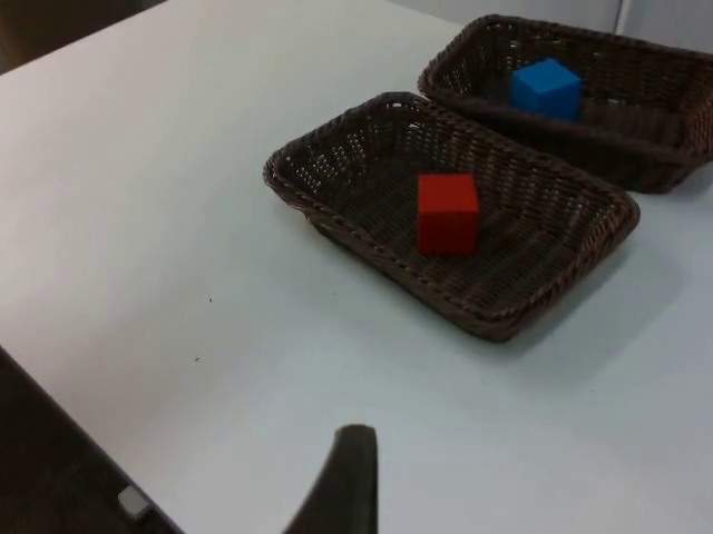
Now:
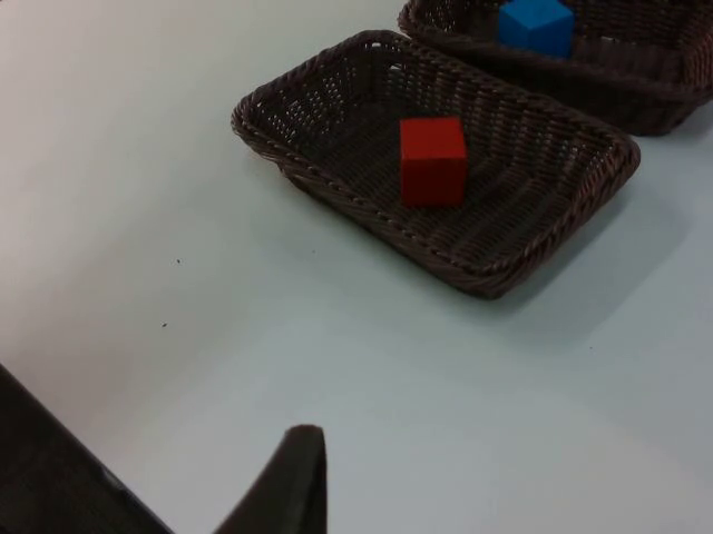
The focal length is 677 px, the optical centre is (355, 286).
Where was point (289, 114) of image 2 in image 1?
[315, 166]
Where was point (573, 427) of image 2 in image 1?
[574, 465]
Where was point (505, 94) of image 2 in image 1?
[515, 153]
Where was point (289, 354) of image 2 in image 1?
[311, 389]
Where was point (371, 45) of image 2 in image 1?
[392, 105]
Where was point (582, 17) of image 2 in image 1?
[590, 80]
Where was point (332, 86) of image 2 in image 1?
[355, 141]
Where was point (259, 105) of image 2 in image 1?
[288, 158]
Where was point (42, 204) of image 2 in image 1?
[86, 244]
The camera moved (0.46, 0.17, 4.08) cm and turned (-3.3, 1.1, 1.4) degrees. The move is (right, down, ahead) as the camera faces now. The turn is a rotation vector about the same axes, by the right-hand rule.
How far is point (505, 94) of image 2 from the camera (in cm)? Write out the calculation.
In image 1: (515, 153)
Lens distortion: small
Corrected for the turn = (515, 153) rotated by (3.3, -1.1, -1.4) degrees = (500, 109)
Parallax in y = 109 - 94 = 15 px
Pixels from centre = 109 - 286 = -177 px
Depth = (focal length * move down - pixels from centre * move ahead) / parallax = (677 * 0.17 - (-177) * 4.08) / 15 = (115.09 - (-722.16)) / 15 = 837.25 / 15 = 55.8 cm
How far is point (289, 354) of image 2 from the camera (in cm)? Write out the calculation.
In image 1: (311, 389)
Lens distortion: small
Corrected for the turn = (311, 389) rotated by (3.3, -1.1, -1.4) degrees = (300, 351)
Parallax in x = 300 - 289 = 11 px
Pixels from centre = 300 - 355 = -55 px
Depth = (focal length * move right - pixels from centre * move ahead) / parallax = (677 * 0.46 - (-55) * 4.08) / 11 = (311.42 - (-224.4)) / 11 = 535.82 / 11 = 48.7 cm
